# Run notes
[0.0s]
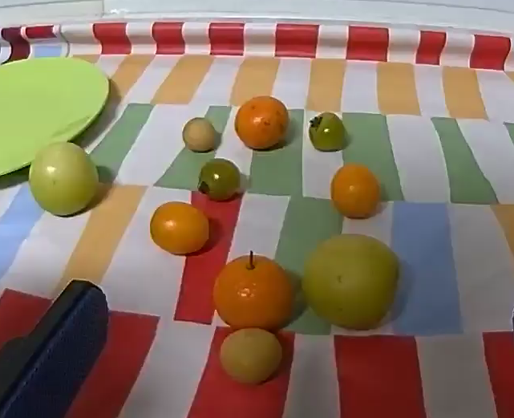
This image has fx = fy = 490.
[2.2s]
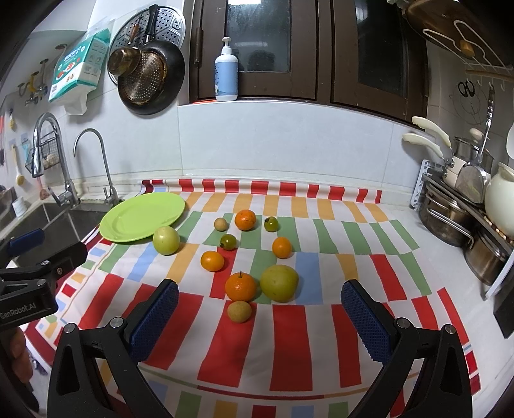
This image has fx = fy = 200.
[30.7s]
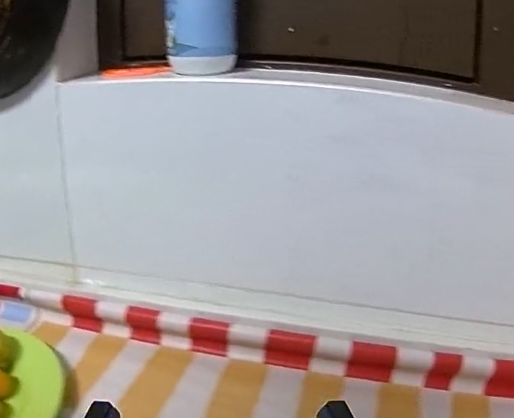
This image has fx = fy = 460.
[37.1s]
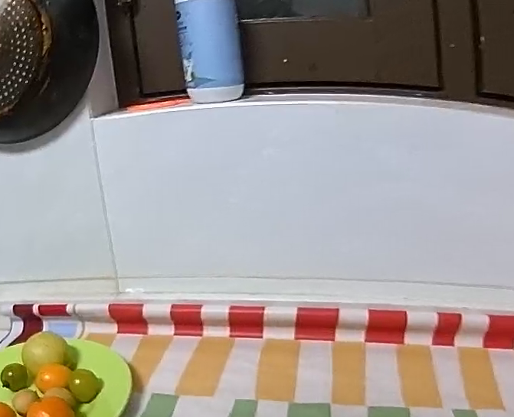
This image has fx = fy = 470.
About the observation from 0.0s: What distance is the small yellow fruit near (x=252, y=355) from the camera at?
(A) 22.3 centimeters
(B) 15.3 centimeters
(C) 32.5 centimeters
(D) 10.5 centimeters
A
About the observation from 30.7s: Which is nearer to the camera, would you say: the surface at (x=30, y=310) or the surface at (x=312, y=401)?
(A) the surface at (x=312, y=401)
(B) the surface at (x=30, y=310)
A
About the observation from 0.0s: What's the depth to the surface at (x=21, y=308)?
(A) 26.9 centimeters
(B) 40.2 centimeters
A
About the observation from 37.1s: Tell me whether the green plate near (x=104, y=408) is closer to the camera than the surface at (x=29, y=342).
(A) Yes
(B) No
A
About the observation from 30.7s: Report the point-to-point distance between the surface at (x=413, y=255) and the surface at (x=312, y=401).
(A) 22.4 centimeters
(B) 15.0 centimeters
B
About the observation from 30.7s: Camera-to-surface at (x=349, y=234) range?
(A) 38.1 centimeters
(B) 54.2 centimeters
A
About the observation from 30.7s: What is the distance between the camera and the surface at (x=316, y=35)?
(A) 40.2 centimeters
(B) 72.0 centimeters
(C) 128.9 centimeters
A
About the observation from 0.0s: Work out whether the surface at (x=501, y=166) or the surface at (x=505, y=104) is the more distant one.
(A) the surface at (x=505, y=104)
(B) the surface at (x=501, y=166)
A
